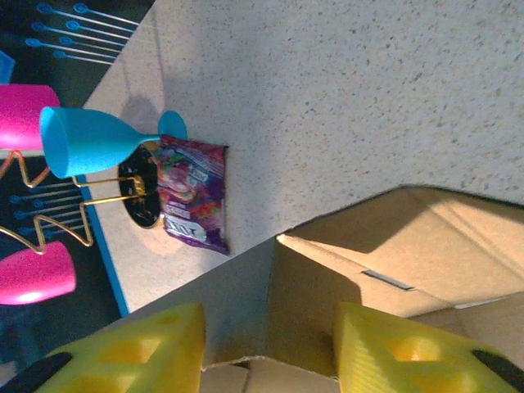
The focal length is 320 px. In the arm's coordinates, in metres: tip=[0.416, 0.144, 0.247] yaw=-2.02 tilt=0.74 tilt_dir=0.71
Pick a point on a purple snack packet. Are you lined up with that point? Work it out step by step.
Purple snack packet: at (192, 201)
Spot straight below the gripper: (271, 316)
Error right in the image ≈ -0.295 m
Error up in the image ≈ -0.029 m, after correcting for the viewing angle (in raw pixels, the point is above the landing spot)
Image right, in the arm's axes = (cos(yaw), sin(yaw)) = (cos(-2.02), sin(-2.02)) = (-0.434, -0.901)
Image up, in the arm's axes = (-sin(yaw), cos(yaw)) = (0.901, -0.434)
Move = error right · image right + error up · image up = -0.295 · (-0.434, -0.901) + (-0.029) · (0.901, -0.434) = (0.102, 0.278) m
Target = tip + move = (0.416, 0.144) + (0.102, 0.278) = (0.518, 0.422) m
Length of the move = √(0.102² + 0.278²) = 0.296 m
Lined up (within 0.02 m)? 0.296 ≥ 0.02, so no
